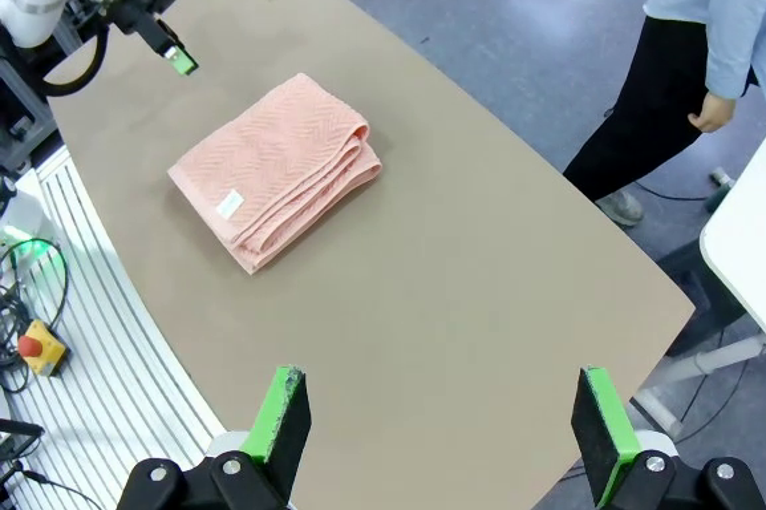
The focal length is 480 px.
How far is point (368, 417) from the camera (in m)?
0.57
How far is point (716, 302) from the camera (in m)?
1.21
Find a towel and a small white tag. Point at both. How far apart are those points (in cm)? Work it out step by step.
Towel: at (260, 179), depth ≈ 62.6 cm
Small white tag: at (229, 206), depth ≈ 61.3 cm
Gap in the image plane ≈ 5.5 cm
Depth gap = 62.6 − 61.3 = 1.3 cm
Straight-line distance = √(gap in the image plane² + depth gap²) = √(5.5² + 1.3²) = 5.7 cm
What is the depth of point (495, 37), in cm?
199.9
